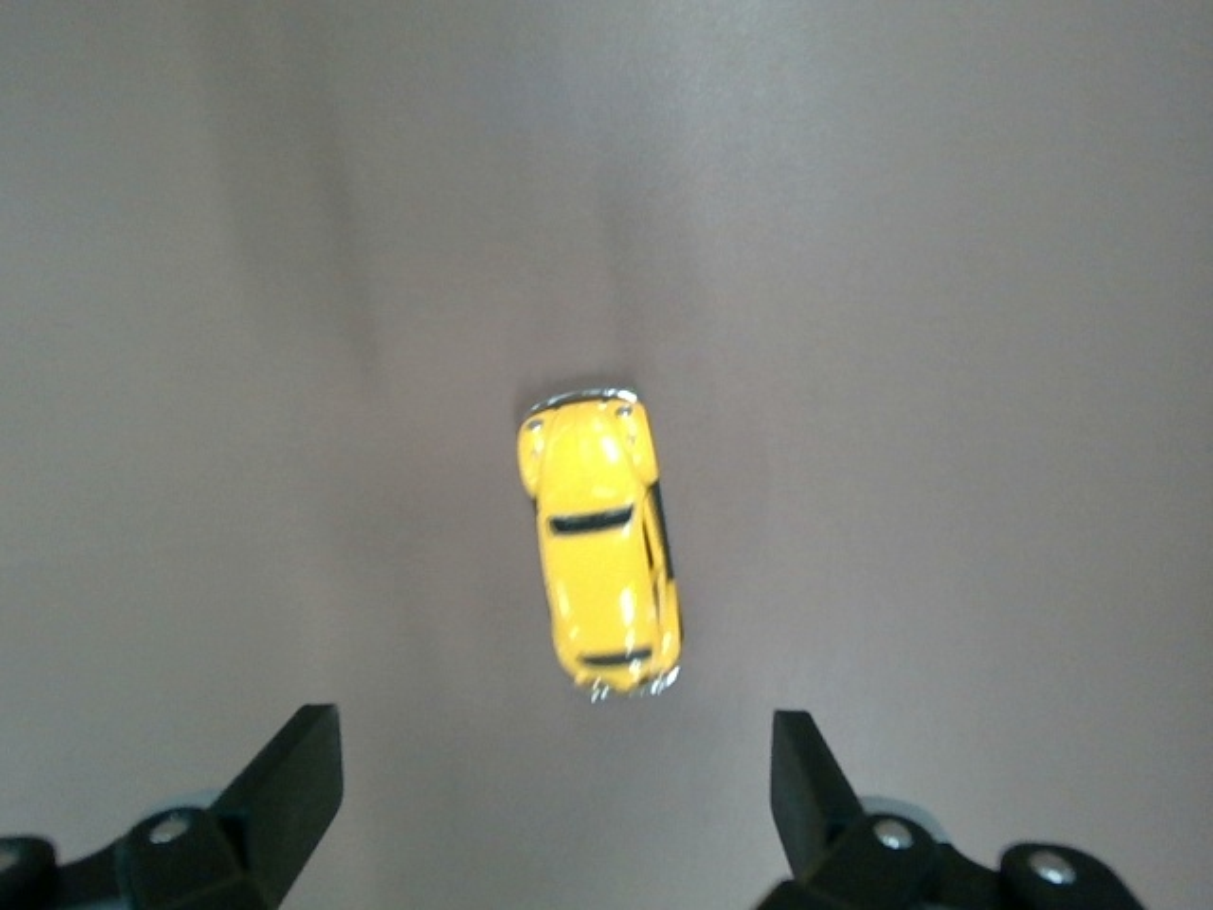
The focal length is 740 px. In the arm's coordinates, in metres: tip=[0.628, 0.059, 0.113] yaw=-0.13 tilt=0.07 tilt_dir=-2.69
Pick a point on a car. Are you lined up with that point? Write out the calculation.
Car: at (601, 541)
Spot straight below the gripper: (591, 600)
Offset right in the image ≈ 0.003 m
Offset up in the image ≈ 0.021 m
Image right, in the arm's axes = (cos(yaw), sin(yaw)) = (cos(-0.13), sin(-0.13)) = (0.992, -0.130)
Image up, in the arm's axes = (-sin(yaw), cos(yaw)) = (0.130, 0.992)
Move = offset right * image right + offset up * image up = 0.003 * (0.992, -0.130) + 0.021 * (0.130, 0.992) = (0.006, 0.020) m
Goal = tip + move = (0.628, 0.059) + (0.006, 0.020) = (0.634, 0.079) m
Distance to move = sqrt(0.006^2 + 0.020^2) = 0.021 m
Lined up (within 0.02 m)? 0.021 >= 0.02, so no
